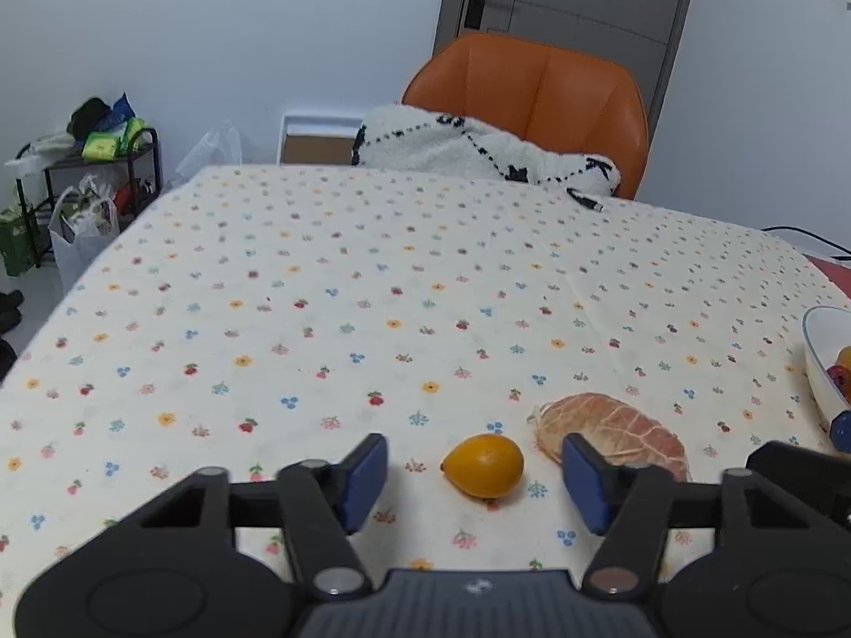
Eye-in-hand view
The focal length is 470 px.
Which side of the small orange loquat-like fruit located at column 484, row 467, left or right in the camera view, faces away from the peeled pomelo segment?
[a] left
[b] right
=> [a]
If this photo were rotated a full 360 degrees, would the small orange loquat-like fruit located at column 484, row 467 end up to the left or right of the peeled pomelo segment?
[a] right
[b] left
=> [b]
